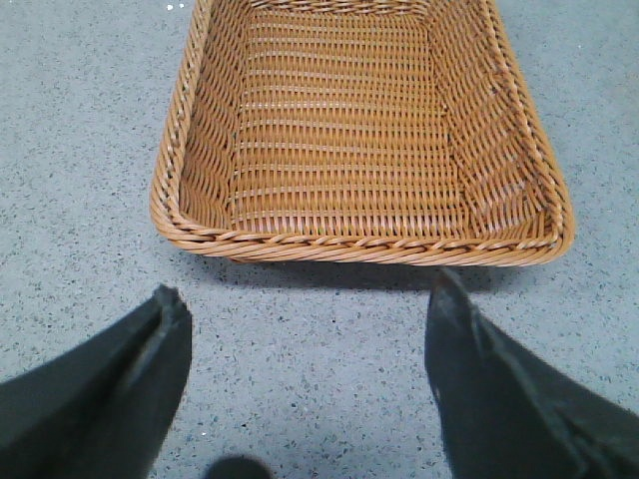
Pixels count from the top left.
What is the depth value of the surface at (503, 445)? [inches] 3.1 inches
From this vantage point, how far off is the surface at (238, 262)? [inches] 12.5 inches
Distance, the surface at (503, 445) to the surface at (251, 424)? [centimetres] 21.3 centimetres
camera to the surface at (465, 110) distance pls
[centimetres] 38.3 centimetres
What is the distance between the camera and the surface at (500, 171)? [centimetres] 33.4 centimetres
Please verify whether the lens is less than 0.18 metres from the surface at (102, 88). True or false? False
